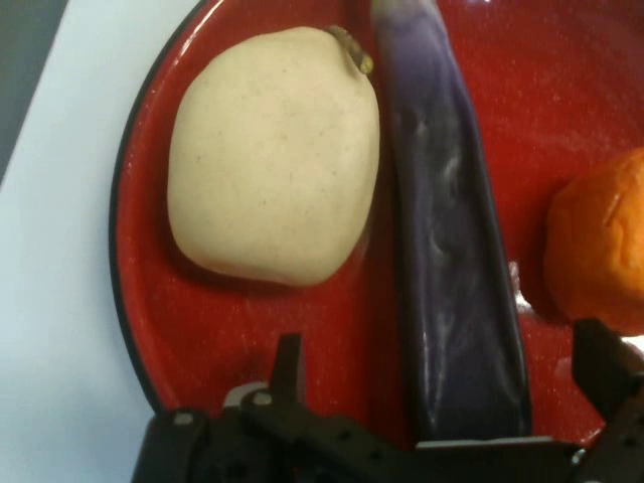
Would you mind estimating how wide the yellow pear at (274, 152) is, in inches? Just about 2.5 in.
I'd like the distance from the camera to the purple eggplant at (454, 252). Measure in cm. Estimated at 19.6 cm.
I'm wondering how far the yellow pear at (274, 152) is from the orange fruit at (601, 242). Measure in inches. Looks like 4.1 in.
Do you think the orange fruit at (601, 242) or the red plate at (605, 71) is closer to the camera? The orange fruit, it seems.
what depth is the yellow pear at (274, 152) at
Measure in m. 0.174 m.
